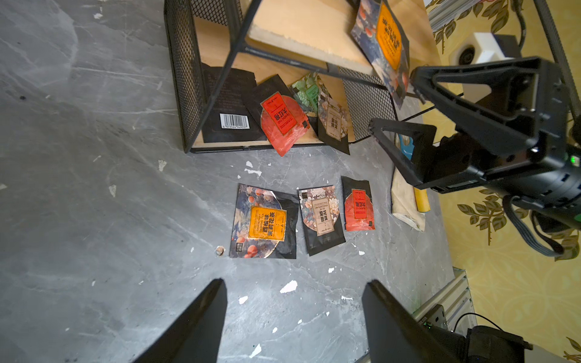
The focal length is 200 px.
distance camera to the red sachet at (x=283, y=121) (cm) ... 28.5
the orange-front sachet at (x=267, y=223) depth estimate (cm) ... 26.3
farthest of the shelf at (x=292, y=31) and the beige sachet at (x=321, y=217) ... beige sachet
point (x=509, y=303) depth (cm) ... 54.3
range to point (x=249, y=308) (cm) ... 23.3
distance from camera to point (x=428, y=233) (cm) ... 52.3
